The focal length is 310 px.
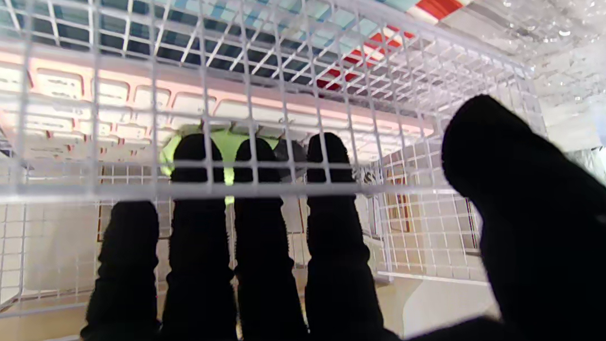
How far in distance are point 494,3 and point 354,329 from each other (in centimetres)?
18.7

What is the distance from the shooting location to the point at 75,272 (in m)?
0.39

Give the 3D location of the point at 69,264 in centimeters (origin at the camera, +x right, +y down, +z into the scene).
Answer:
(-30.5, 12.3, 38.5)

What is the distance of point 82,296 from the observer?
381 millimetres

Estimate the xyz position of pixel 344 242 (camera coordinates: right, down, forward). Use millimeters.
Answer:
(15, 27, 117)

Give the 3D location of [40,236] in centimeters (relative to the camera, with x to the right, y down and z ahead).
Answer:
(-33.9, 8.5, 37.7)

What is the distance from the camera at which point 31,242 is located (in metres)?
0.37

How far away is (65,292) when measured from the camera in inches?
14.78

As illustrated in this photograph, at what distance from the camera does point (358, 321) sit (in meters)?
0.10

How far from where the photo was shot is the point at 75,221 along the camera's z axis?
0.40 m

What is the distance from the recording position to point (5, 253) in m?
0.35

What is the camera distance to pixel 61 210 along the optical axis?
1.307 feet

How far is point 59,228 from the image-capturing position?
0.39 meters
